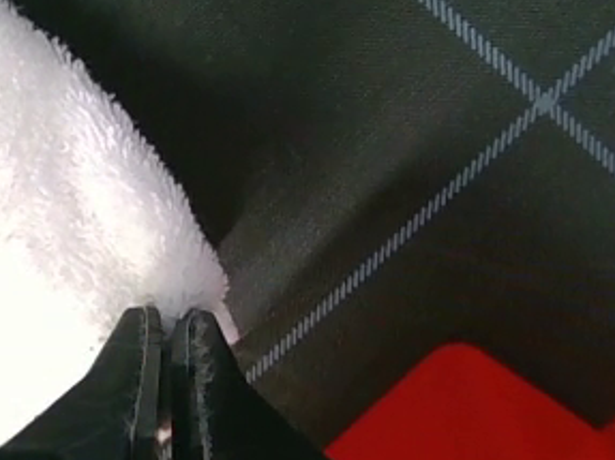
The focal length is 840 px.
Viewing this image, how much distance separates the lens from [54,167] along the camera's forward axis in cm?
14.8

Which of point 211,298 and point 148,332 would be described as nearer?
point 148,332

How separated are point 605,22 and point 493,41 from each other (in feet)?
0.068

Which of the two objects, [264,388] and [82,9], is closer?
[82,9]

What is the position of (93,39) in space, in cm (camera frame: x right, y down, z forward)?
(-4.2, -3.7, 15.9)

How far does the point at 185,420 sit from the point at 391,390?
110 mm

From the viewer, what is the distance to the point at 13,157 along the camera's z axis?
146 mm

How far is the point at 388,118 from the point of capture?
17.3 cm

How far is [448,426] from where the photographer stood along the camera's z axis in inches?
6.92

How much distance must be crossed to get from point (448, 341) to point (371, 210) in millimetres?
39

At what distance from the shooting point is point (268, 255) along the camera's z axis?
0.186 m

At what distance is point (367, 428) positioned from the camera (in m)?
0.194

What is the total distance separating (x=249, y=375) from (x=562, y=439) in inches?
2.74

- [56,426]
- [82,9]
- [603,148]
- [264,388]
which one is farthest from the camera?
[264,388]

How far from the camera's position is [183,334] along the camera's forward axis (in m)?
0.128

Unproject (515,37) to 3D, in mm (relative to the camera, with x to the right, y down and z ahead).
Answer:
(39, -37, 168)

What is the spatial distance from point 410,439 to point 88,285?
0.245 feet

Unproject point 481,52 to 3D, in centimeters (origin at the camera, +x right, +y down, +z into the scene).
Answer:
(3.3, -3.4, 16.9)

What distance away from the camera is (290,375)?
20.2cm

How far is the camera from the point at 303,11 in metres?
0.161

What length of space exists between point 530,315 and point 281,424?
118mm

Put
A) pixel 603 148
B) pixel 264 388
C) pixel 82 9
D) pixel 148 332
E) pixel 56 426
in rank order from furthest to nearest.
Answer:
pixel 264 388
pixel 603 148
pixel 82 9
pixel 148 332
pixel 56 426
